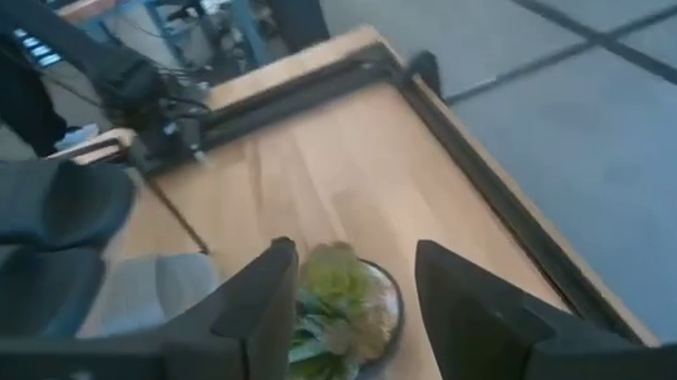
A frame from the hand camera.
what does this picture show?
a blurry gripper's-eye view of a leafy green plant on a wooden table, with a grey floor beyond it.
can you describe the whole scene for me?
a light wooden tabletop with dark rails along its edges fills the middle of the view, and a leafy green plant sits on it near two dark gripper fingers. there are dark and grey objects on the left, and a black arm-like piece of equipment toward the upper left. a grey floor with dark lines shows on the right, with some blurry clutter in the background at the top.
Who is nearer to the camera, the point at (x=227, y=252) or the small green potted plant located at (x=337, y=306)?
small green potted plant located at (x=337, y=306)
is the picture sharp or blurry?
pretty blurry, looks like motion blur
